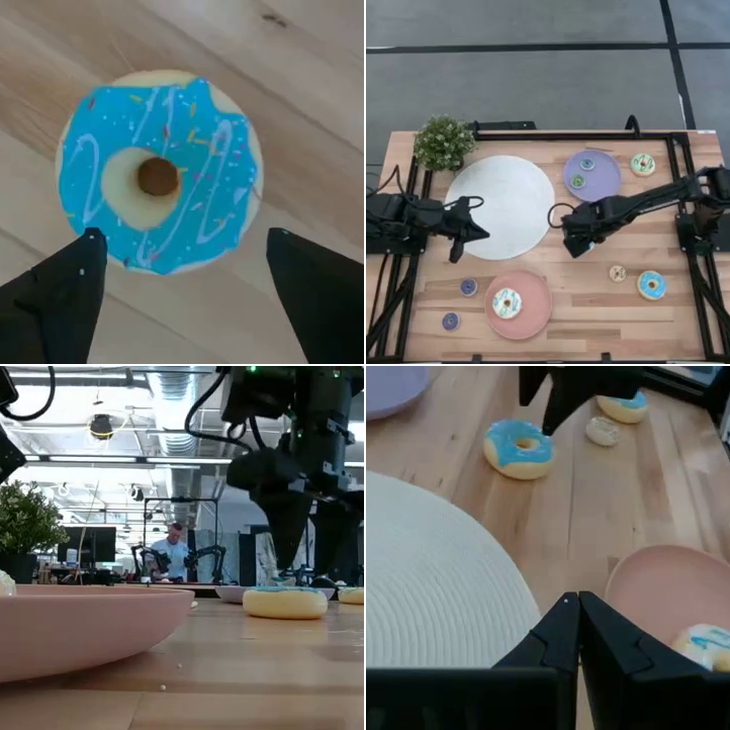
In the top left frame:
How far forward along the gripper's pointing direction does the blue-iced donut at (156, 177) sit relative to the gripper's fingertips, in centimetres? 2.8
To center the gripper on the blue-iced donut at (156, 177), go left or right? left
